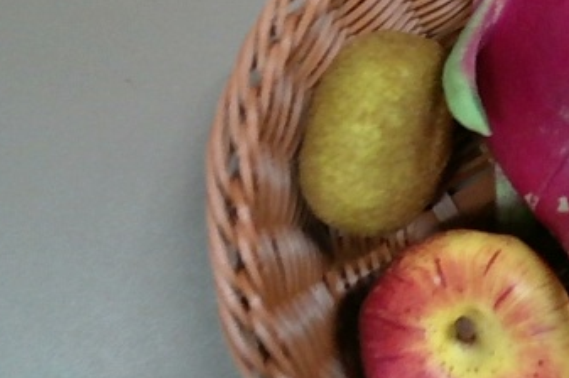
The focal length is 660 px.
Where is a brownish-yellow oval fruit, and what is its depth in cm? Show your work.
Position in the image: (380, 127)
Edges: (357, 233), (401, 32)
Size in pixels = sqrt((401 - 357)^2 + (233 - 32)^2) = 206 px
Physical size: about 6.6 cm
Depth = focal length * physical size / size in pixels = 660 * 6.6 / 206 = 21.1 cm
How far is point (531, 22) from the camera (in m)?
0.19
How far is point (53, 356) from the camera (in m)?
0.26
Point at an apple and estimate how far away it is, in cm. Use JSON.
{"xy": [466, 323], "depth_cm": 19.6}
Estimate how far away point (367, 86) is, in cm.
20.0
